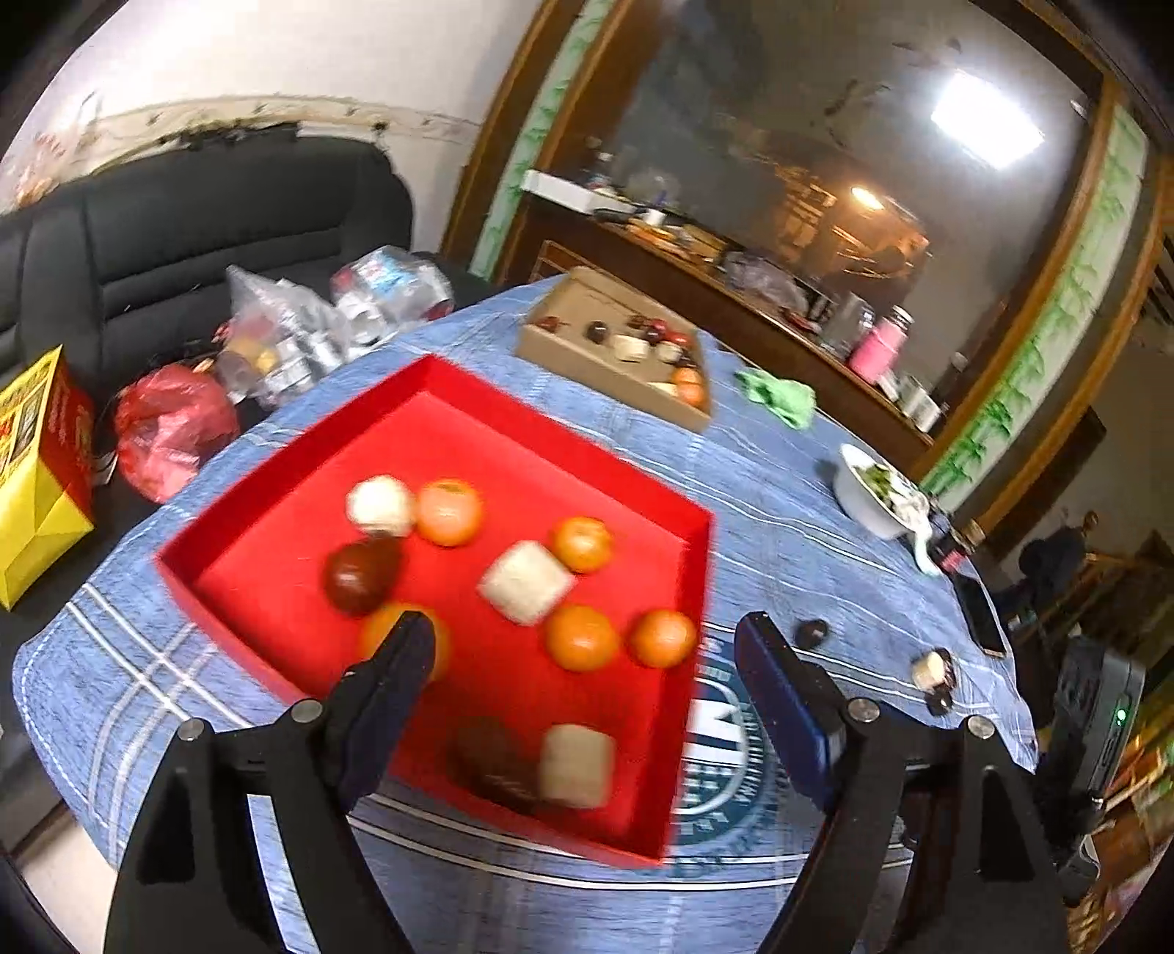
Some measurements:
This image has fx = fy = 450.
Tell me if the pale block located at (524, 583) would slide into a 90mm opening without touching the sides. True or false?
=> true
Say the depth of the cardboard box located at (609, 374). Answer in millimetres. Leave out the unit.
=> 406
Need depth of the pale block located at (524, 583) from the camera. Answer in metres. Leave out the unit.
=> 0.207
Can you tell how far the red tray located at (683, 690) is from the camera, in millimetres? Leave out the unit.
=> 205
